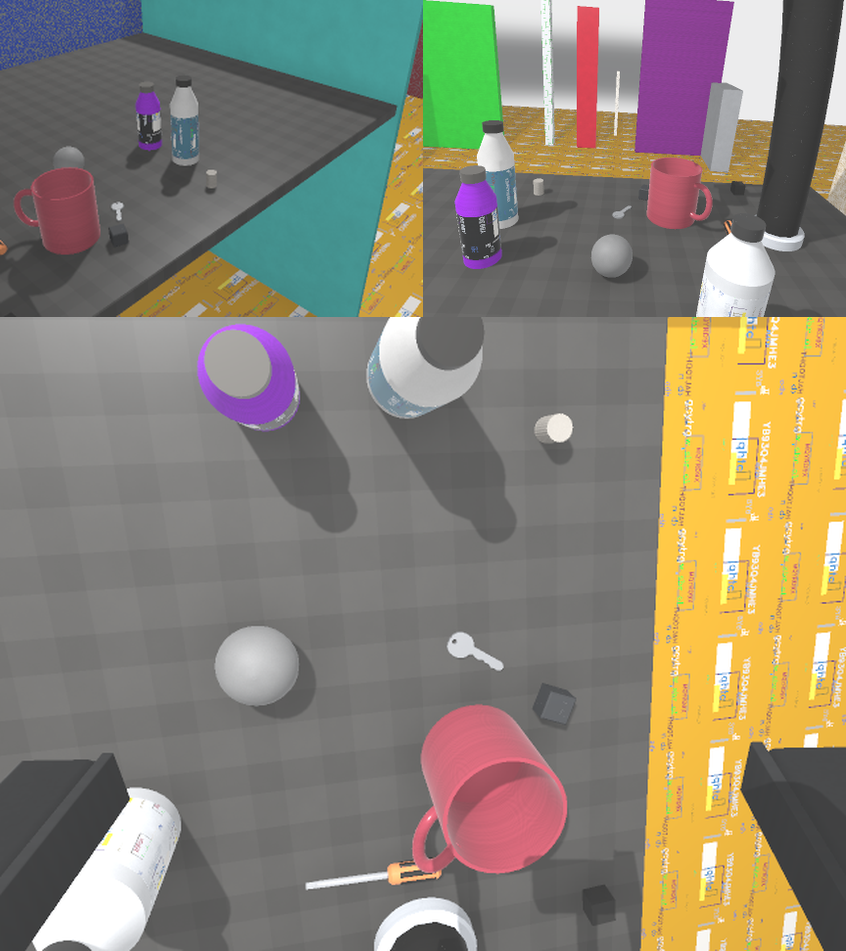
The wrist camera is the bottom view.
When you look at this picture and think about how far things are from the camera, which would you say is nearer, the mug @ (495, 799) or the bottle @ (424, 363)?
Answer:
bottle
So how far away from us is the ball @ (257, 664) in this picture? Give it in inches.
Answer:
17.3
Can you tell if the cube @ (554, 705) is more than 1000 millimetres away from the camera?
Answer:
No.
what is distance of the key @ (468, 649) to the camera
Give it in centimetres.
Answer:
51.4
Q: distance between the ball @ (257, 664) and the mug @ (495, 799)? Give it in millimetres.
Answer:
236
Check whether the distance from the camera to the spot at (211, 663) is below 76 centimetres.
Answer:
Yes.
